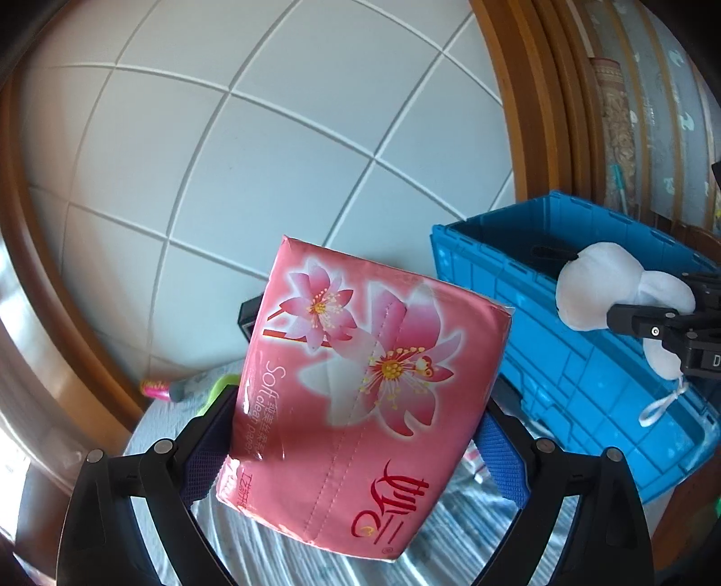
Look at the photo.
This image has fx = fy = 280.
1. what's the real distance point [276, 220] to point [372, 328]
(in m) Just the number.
0.680
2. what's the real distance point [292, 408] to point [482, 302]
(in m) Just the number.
0.070
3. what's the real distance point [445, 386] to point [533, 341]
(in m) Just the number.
0.316
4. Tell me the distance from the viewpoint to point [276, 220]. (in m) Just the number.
0.685
